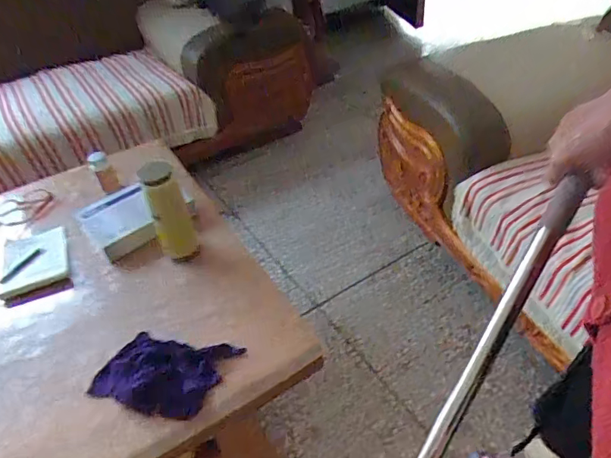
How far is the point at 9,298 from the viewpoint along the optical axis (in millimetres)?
1002

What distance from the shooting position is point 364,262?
66.03 inches

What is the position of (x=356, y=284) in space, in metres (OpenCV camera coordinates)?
(0.173, 0.188, 1.593)

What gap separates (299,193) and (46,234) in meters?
1.14

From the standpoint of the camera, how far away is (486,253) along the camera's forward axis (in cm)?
129.4

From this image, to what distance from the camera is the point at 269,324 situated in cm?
91.3

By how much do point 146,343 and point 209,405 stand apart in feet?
0.56

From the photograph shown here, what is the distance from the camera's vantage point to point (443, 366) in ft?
4.41

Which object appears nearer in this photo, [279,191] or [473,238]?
[473,238]

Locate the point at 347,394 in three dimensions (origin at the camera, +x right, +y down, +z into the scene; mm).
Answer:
(118, 456, 1297)

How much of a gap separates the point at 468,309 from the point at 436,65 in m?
0.83

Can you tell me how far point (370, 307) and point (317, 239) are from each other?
372mm

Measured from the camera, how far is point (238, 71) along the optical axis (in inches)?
77.19

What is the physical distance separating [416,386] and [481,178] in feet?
1.99

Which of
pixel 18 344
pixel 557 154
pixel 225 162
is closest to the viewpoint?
pixel 557 154

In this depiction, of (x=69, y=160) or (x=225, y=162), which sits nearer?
(x=69, y=160)

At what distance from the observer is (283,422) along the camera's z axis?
1.24 meters

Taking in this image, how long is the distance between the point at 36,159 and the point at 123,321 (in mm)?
1120

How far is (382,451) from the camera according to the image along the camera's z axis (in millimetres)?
1180

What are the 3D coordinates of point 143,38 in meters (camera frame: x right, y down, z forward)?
(-0.747, -0.878, 2.223)

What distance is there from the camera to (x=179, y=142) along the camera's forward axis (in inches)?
88.16

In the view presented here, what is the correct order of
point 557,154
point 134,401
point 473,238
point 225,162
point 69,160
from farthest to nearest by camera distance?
point 225,162
point 69,160
point 473,238
point 134,401
point 557,154

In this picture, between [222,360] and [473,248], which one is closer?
[222,360]
